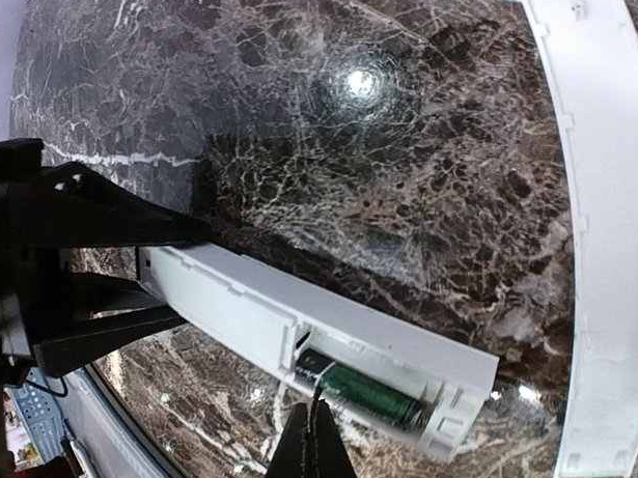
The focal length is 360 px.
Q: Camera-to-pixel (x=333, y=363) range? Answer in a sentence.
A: The camera is separated from pixel (x=333, y=363) by 104 millimeters.
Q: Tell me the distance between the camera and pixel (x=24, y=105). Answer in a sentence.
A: Looking through the camera, pixel (x=24, y=105) is about 330 millimeters away.
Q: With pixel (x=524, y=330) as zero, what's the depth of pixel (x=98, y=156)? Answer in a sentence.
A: The depth gap between pixel (x=524, y=330) and the farther pixel (x=98, y=156) is 117 millimeters.
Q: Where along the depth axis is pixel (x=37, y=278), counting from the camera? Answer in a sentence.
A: From the look of it, pixel (x=37, y=278) is 111 millimeters from the camera.
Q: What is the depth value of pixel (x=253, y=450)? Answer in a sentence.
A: Looking through the camera, pixel (x=253, y=450) is about 169 millimeters away.
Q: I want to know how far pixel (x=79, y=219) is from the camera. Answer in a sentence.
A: The photo places pixel (x=79, y=219) at a depth of 101 millimeters.
